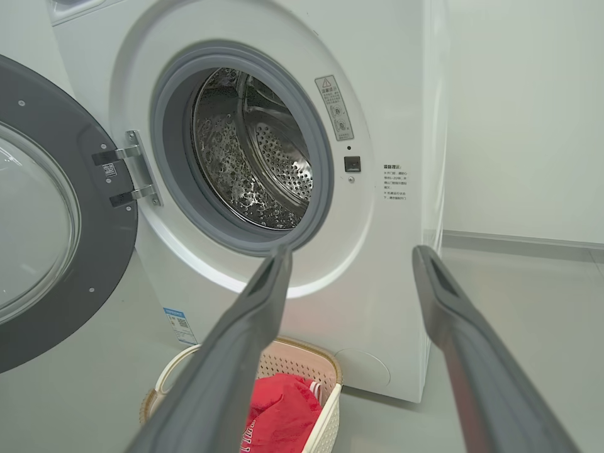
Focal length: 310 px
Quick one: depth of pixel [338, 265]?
19 in or so.
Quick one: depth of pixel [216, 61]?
17 in or so.
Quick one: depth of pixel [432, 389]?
22 in or so.
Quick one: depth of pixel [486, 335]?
3 in or so.
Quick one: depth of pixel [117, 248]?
22 in or so.
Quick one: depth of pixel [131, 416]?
25 in or so.
